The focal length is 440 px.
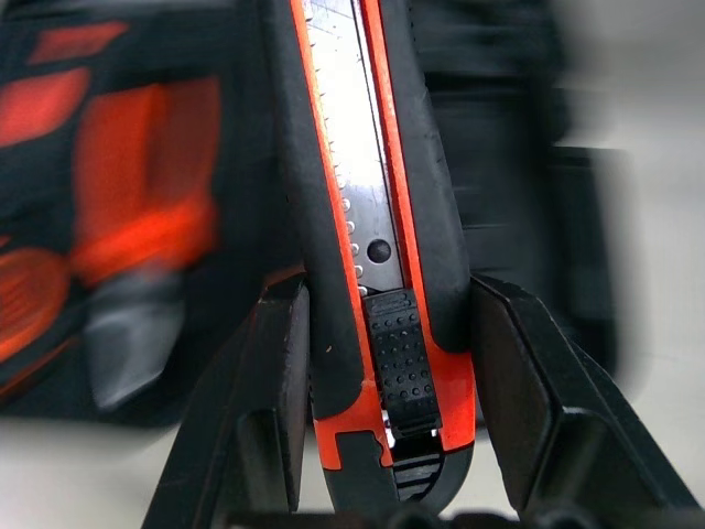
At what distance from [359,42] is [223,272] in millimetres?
93

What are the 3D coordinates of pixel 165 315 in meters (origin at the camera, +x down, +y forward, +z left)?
(0.018, 0.155, 0.067)

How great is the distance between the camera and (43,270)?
0.16 m

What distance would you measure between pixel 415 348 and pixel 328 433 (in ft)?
0.09

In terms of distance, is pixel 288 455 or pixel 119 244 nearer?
pixel 288 455

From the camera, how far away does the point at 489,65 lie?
0.619 ft

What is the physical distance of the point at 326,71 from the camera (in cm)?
9.6

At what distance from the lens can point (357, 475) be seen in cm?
9.9

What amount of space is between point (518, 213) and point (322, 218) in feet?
0.34

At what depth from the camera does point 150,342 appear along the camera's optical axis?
152 mm

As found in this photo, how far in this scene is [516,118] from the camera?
0.594ft

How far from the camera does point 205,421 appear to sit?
0.06 meters

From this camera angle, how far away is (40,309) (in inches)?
6.17

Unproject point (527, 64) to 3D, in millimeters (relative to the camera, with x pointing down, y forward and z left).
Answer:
(-87, 187, -75)

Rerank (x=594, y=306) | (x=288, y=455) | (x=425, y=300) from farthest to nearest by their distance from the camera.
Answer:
(x=594, y=306), (x=425, y=300), (x=288, y=455)

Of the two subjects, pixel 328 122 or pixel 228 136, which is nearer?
pixel 328 122

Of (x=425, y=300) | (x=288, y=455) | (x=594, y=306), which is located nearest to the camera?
(x=288, y=455)

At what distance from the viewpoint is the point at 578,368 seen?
0.07 m

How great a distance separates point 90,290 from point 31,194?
0.163 feet

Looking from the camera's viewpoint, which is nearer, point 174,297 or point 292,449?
point 292,449

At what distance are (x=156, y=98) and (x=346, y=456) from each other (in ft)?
0.53

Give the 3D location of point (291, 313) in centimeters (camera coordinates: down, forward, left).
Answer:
(0.9, 8.1, 1.2)

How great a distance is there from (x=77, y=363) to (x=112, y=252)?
41 mm
